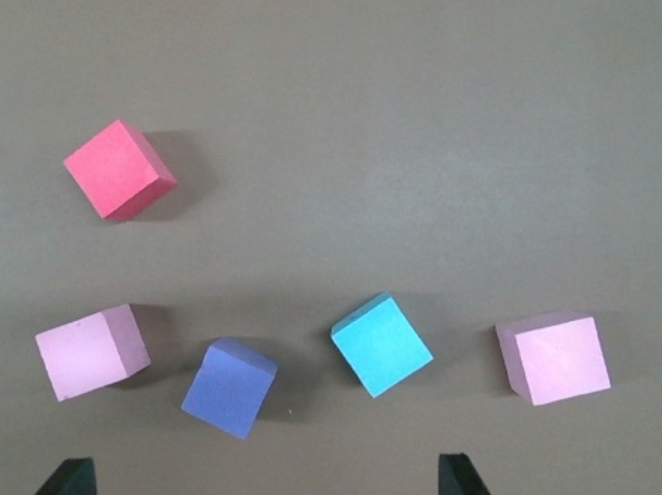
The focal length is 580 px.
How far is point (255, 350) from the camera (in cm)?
53.0
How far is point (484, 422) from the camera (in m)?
0.518
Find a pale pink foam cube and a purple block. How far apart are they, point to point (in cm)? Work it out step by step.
Pale pink foam cube: at (554, 362), depth: about 45.5 cm
Purple block: at (234, 377), depth: about 47.1 cm
Offset across the image: about 25.3 cm
Depth offset = 47.1 - 45.5 = 1.6 cm
Distance = sqrt(offset across the image^2 + depth offset^2) = sqrt(25.3^2 + 1.6^2) = 25.4 cm
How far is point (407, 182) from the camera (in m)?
0.521
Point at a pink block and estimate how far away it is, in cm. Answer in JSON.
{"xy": [117, 170], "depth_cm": 47.5}
